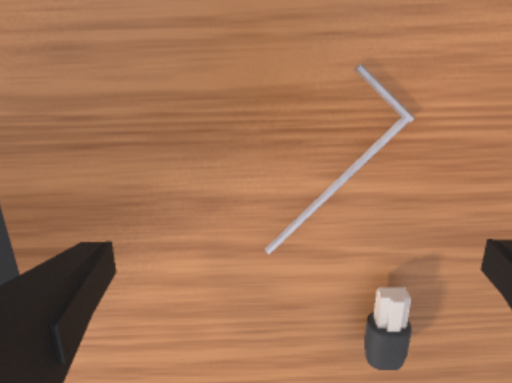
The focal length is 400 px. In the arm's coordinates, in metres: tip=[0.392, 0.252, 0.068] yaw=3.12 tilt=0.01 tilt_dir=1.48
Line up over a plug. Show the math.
Plug: pixel (389, 329)
Where the gripper would land: (288, 180)
Gap right in the image ~ 0.040 m
Gap up in the image ~ -0.059 m
Image right, in the arm's axes = (cos(yaw), sin(yaw)) = (cos(3.12), sin(3.12)) = (-1.000, 0.022)
Image up, in the arm's axes = (-sin(yaw), cos(yaw)) = (-0.022, -1.000)
Move = gap right * image right + gap up * image up = 0.040 * (-1.000, 0.022) + (-0.059) * (-0.022, -1.000) = (-0.039, 0.060) m
Goal = tip + move = (0.392, 0.252) + (-0.039, 0.060) = (0.353, 0.312) m
Length of the move = sqrt((-0.039)**2 + 0.060**2) = 0.072 m
Lined up already (within 0.02 m)? 0.072 >= 0.02, so no
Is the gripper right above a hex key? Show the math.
Hex key: pixel (358, 162)
Where the gripper would land: (288, 180)
Gap right in the image ~ 0.025 m
Gap up in the image ~ 0.008 m
Image right, in the arm's axes = (cos(yaw), sin(yaw)) = (cos(3.12), sin(3.12)) = (-1.000, 0.022)
Image up, in the arm's axes = (-sin(yaw), cos(yaw)) = (-0.022, -1.000)
Move = gap right * image right + gap up * image up = 0.025 * (-1.000, 0.022) + 0.008 * (-0.022, -1.000) = (-0.025, -0.007) m
Goal = tip + move = (0.392, 0.252) + (-0.025, -0.007) = (0.367, 0.245) m
Length of the move = sqrt((-0.025)**2 + (-0.007)**2) = 0.026 m
Lined up (within 0.02 m)? 0.026 >= 0.02, so no
